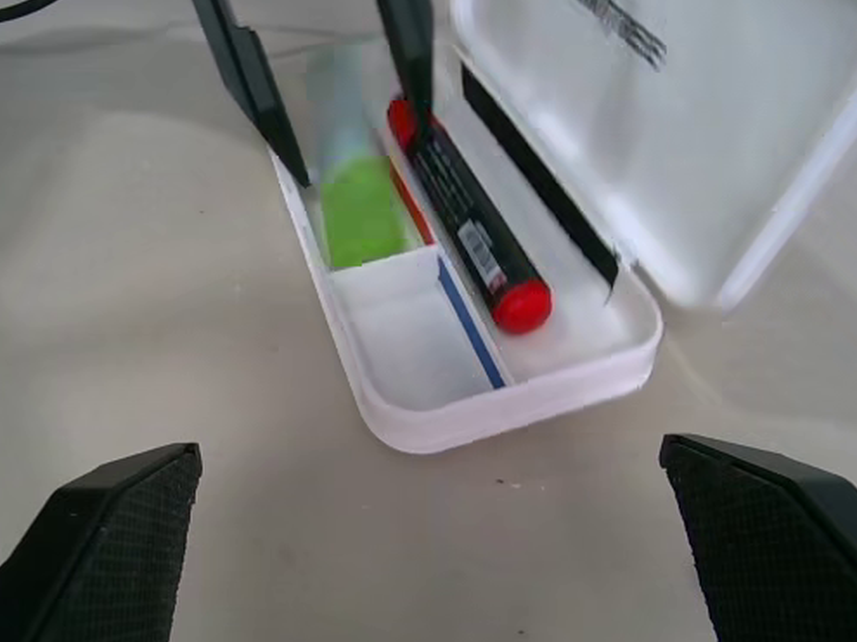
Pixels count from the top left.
For the red marker, the width is 1.7 centimeters.
The camera sees the red marker at a depth of 22.9 centimeters.
